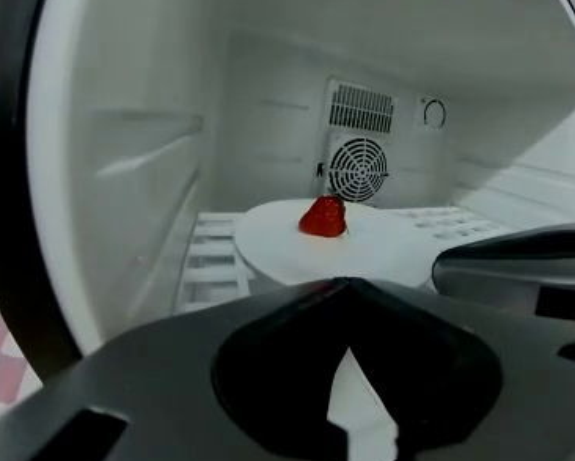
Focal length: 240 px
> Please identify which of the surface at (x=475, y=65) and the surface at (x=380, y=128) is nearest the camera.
the surface at (x=475, y=65)
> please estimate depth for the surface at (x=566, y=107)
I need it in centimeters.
about 12.0 cm
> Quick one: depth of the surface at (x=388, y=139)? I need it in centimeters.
about 26.5 cm
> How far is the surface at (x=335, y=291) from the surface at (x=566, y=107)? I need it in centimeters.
about 31.2 cm
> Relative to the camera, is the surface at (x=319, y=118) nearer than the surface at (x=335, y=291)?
no
